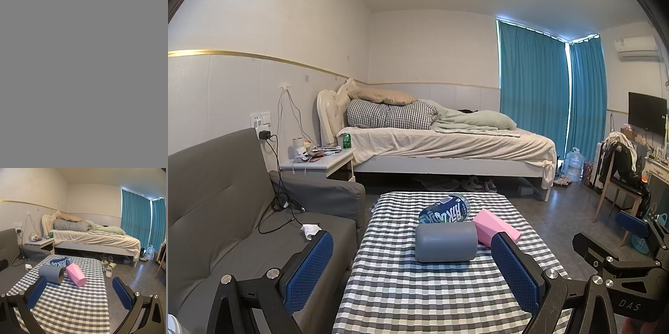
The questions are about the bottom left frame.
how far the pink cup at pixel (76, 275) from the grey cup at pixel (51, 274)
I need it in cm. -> That's roughly 10.0 centimeters.
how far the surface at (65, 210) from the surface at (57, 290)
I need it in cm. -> That's roughly 294.5 centimeters.
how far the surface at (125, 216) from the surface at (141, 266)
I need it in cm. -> That's roughly 202.5 centimeters.
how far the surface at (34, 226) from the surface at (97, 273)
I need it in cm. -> That's roughly 148.4 centimeters.
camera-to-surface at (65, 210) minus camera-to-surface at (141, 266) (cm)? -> 111.0 centimeters farther.
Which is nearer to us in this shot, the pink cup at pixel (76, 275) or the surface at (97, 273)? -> The pink cup at pixel (76, 275), I think.
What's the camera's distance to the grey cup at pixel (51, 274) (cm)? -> Its depth is about 28.3 centimeters.
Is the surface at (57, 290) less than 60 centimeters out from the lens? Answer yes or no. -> yes
